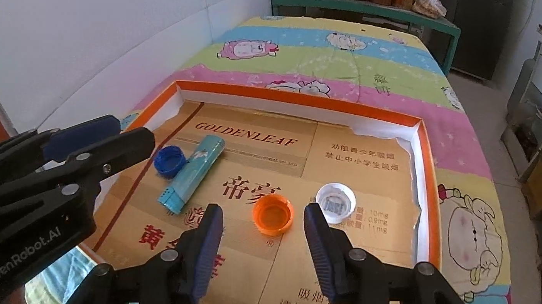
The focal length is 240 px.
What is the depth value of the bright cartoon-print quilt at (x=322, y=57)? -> 0.387 m
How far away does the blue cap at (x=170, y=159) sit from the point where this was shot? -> 0.213 m
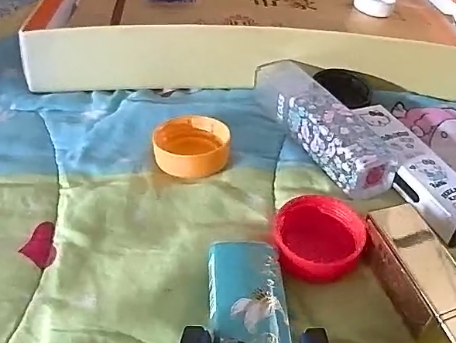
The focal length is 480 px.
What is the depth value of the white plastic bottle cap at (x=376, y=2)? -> 0.313 m
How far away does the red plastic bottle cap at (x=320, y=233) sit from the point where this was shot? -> 0.163 m
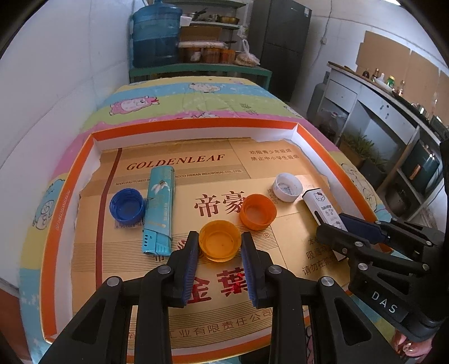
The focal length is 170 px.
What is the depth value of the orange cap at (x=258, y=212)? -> 0.150 m
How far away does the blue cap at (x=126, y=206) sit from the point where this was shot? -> 0.129 m
